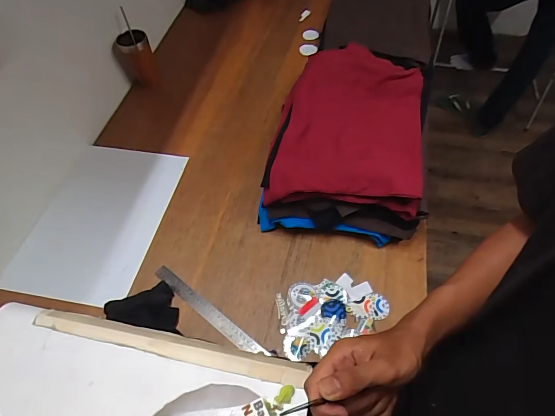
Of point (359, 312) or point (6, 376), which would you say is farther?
point (359, 312)

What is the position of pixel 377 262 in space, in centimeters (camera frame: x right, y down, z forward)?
(21.9, 11.8, 75.2)

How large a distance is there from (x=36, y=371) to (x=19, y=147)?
1.897 ft

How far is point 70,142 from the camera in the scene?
3.102 ft

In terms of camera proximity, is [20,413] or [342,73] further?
[342,73]

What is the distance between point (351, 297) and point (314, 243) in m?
0.143

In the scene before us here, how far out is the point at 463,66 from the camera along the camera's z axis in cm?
216.7

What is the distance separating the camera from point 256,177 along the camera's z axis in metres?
0.897

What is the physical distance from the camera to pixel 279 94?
3.751ft

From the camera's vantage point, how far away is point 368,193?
704mm

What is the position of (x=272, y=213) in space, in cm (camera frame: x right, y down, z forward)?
(-0.9, 1.3, 77.0)

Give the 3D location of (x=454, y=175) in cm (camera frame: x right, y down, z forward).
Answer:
(95.5, -17.6, 186.1)

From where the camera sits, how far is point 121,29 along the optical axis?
42.47 inches

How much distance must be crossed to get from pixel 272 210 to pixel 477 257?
17.20 inches

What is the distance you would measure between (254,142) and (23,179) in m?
0.570

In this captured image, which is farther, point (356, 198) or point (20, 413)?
point (356, 198)

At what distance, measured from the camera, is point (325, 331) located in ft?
2.229

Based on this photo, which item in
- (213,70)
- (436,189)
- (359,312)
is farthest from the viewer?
(436,189)

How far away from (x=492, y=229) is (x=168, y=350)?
1689 millimetres

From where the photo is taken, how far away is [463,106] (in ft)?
7.019

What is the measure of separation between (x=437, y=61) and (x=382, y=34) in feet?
2.837

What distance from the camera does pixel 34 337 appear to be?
548mm

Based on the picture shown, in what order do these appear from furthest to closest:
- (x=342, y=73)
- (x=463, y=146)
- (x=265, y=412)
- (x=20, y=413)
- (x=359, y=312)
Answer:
(x=463, y=146)
(x=342, y=73)
(x=359, y=312)
(x=20, y=413)
(x=265, y=412)
